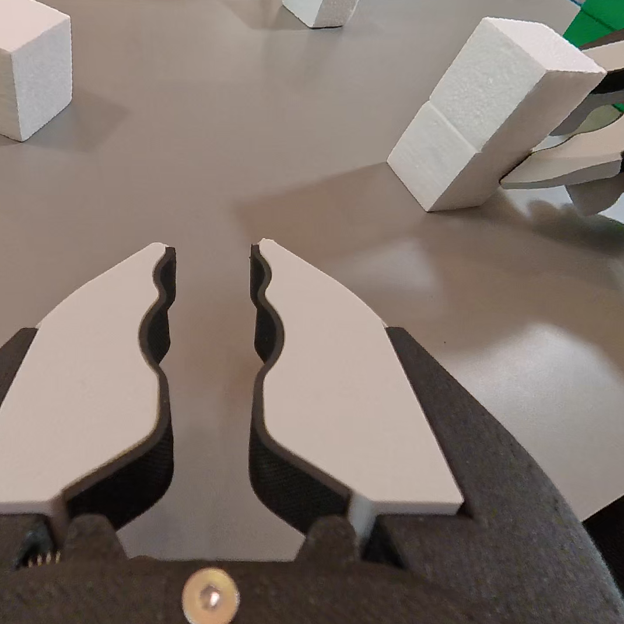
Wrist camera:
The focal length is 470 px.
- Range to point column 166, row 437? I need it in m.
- 0.072 m
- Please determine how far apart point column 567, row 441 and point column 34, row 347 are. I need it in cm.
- 23.8 cm
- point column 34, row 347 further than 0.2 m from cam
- Nope
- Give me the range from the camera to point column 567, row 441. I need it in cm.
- 24.7 cm
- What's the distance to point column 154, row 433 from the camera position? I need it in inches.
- 2.8 in
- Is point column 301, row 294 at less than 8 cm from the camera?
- Nope
